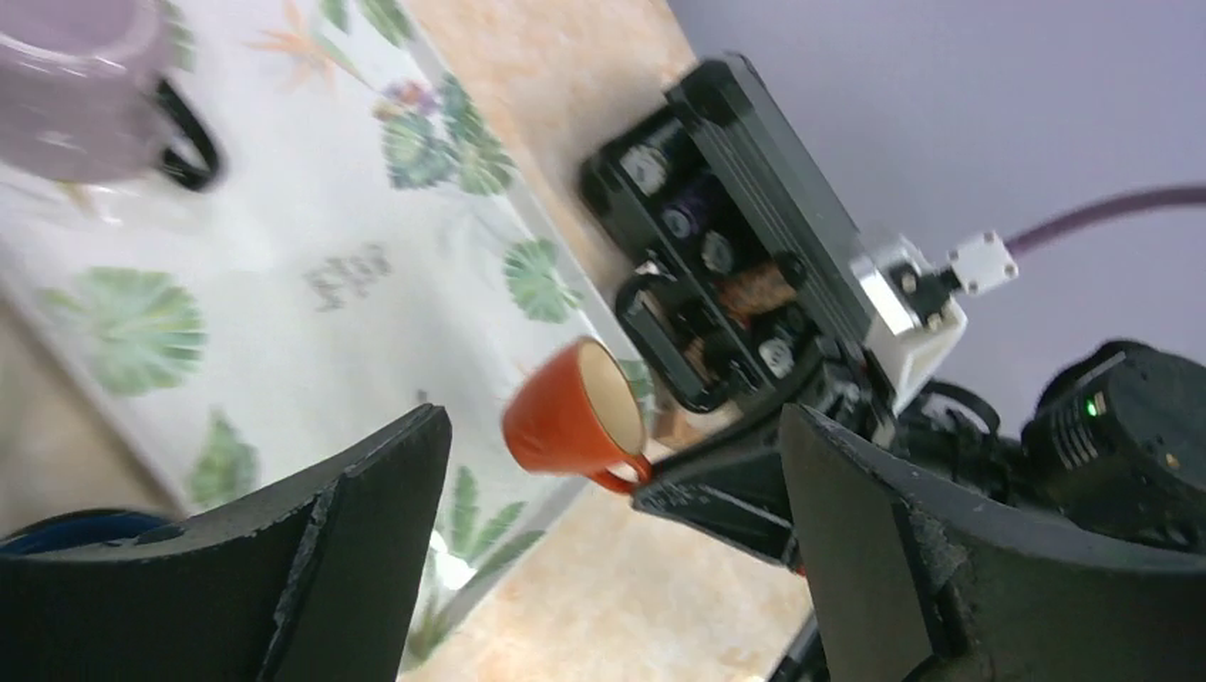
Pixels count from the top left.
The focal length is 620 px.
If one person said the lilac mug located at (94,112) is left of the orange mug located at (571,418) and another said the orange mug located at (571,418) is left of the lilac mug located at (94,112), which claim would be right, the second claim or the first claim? the first claim
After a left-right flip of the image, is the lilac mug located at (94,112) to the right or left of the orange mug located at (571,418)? right
